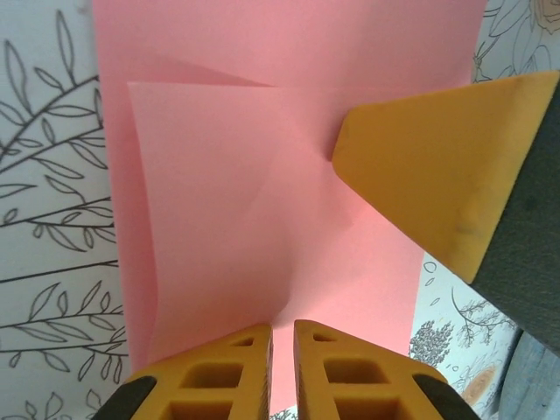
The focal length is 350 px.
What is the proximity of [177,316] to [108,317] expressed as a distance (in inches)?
0.57

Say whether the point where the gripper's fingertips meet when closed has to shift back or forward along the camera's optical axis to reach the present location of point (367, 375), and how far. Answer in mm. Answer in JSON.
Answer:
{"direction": "back", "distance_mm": 22}

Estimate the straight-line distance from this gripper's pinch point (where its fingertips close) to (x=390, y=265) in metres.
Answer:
0.047

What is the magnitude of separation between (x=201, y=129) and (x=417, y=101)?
42 millimetres

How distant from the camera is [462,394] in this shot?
21.7 cm

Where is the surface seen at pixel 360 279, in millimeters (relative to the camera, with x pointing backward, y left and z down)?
(-111, -27, 22)

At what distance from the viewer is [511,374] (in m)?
0.239

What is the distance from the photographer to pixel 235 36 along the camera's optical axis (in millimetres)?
63

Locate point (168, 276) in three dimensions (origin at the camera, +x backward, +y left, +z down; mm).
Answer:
(-73, 23, 14)

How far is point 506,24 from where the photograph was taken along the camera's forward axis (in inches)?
4.03

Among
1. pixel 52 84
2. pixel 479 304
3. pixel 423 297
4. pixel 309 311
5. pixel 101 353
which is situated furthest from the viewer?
pixel 479 304

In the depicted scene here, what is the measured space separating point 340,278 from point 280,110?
2.20 inches

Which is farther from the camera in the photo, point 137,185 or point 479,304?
point 479,304

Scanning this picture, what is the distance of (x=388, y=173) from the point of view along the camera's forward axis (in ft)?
0.227

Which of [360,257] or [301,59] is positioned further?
[360,257]

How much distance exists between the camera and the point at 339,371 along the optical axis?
72mm

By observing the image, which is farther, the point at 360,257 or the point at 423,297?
the point at 423,297

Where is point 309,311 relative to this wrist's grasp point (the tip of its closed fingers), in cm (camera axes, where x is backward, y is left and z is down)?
(-0.9, -0.8, -0.5)

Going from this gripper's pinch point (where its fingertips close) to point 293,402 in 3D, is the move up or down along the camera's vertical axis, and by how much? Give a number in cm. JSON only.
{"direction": "down", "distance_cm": 3.0}

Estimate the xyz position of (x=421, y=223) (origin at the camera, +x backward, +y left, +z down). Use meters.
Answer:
(-0.062, -0.026, 0.002)

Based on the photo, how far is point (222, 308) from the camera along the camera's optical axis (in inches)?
3.31

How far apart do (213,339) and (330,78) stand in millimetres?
66

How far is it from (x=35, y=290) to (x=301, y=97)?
0.209 ft

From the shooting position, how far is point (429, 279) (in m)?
0.137

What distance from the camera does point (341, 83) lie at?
0.079m

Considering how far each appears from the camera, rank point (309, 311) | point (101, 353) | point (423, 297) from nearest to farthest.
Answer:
point (101, 353) < point (309, 311) < point (423, 297)

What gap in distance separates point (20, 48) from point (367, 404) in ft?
0.252
